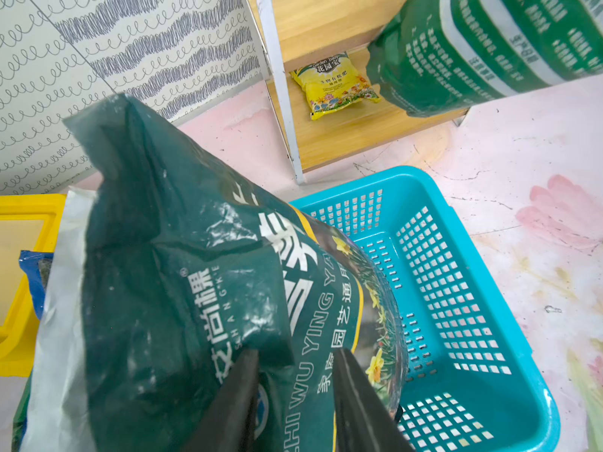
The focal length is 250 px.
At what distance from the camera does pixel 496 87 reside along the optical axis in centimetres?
16.9

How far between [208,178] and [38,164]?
0.567m

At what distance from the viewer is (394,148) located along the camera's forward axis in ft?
1.387

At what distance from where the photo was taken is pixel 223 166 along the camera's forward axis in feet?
0.369

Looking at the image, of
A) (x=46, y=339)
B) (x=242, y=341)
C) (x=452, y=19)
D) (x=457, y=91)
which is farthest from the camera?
(x=457, y=91)

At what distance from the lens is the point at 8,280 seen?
224mm

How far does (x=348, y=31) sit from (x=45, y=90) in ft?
1.517

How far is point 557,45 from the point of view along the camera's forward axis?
0.124 m

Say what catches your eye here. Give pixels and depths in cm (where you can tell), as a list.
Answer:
- tall dark green soil bag [173, 253]
- teal perforated basket [389, 177]: 29.1 cm

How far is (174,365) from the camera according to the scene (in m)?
0.087

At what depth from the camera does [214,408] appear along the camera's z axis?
0.067m

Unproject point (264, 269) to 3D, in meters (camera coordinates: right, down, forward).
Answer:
(-0.014, 0.015, 0.096)

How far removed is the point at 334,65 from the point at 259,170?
0.205m

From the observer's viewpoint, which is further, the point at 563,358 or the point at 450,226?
the point at 563,358

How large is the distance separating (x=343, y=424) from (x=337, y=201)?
24.1cm

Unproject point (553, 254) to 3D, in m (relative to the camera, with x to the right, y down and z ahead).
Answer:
(0.331, 0.034, 0.341)

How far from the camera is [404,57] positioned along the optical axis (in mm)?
209

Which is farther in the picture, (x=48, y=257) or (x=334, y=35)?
(x=334, y=35)
